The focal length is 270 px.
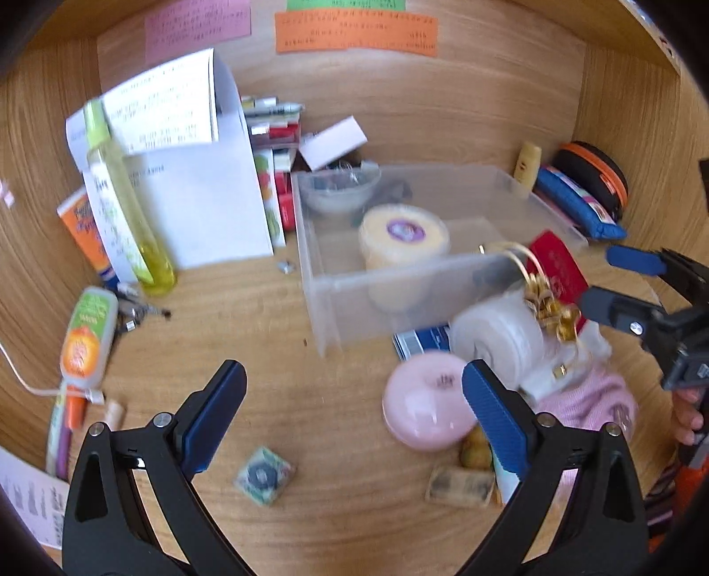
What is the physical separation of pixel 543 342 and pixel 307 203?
0.250 m

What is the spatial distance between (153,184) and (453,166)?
32.4 cm

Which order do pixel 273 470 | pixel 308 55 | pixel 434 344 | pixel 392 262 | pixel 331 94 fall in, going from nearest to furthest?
pixel 273 470 < pixel 392 262 < pixel 434 344 < pixel 308 55 < pixel 331 94

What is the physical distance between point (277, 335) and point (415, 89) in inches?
13.73

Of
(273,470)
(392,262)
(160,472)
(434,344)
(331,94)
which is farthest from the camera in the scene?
(331,94)

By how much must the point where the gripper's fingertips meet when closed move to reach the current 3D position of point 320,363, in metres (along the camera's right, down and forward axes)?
(-0.025, 0.021, 0.063)

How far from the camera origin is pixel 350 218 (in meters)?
0.304

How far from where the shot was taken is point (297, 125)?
21.5cm

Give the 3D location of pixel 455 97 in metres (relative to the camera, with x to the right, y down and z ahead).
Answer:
(0.145, -0.272, 0.303)

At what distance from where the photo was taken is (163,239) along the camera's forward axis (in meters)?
0.242

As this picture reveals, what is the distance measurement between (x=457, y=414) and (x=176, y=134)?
10.36 inches

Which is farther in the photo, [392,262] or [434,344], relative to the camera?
[434,344]

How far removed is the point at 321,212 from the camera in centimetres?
29.0

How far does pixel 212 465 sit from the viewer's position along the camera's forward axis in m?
0.133

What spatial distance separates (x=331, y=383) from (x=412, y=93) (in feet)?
1.184

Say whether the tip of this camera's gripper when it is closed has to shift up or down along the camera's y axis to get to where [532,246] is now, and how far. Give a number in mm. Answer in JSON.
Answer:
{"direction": "up", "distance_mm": 63}

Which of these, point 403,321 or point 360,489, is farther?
point 403,321

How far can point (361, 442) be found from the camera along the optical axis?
0.151 metres

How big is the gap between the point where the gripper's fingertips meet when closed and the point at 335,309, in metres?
0.039

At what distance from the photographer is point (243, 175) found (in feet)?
0.717

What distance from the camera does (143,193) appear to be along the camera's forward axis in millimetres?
203

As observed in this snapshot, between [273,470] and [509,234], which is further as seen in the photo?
[509,234]

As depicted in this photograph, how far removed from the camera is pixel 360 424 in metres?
0.160

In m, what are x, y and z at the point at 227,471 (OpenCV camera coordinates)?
(-0.082, 0.119, 0.131)

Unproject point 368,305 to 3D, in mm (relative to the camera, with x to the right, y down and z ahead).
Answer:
(8, 11, 167)

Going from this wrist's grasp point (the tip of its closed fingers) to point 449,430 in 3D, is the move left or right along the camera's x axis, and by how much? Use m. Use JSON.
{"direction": "right", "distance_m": 0.052}

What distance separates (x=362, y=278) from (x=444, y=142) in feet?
1.053
